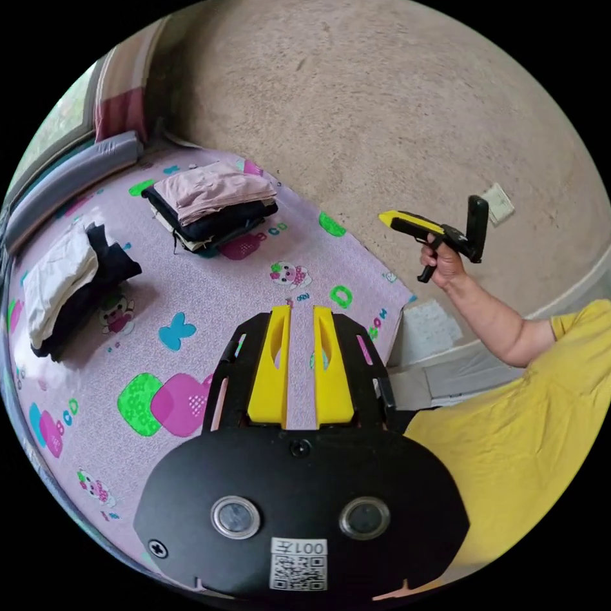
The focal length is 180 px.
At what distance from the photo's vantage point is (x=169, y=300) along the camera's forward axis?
427 millimetres

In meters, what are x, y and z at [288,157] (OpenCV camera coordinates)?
(-0.079, -0.670, 0.661)

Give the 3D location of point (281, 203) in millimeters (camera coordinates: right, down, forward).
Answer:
(-120, -500, 810)

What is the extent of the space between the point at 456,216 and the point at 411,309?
1.536 ft

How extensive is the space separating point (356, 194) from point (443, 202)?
346 mm

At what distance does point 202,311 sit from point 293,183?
2.238ft

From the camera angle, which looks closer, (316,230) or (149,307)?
(149,307)

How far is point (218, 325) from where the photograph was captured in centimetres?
46.3

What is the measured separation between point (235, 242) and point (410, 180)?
70.3 centimetres

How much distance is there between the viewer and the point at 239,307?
0.519 m

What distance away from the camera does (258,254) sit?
650mm

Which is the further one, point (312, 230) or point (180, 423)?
point (312, 230)

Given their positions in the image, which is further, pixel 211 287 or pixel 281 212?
pixel 281 212

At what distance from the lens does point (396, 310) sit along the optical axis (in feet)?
2.682

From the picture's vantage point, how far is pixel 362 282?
2.706 feet

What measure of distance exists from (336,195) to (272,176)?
337 mm

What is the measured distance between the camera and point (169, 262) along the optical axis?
0.475 m

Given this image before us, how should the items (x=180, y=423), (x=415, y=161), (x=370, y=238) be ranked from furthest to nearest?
1. (x=370, y=238)
2. (x=415, y=161)
3. (x=180, y=423)

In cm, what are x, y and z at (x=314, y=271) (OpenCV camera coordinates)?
(3.8, -14.2, 73.6)

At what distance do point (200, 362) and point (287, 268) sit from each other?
1.464ft

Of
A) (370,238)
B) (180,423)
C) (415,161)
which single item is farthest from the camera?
(370,238)

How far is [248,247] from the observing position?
644mm

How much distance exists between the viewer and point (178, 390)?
341mm
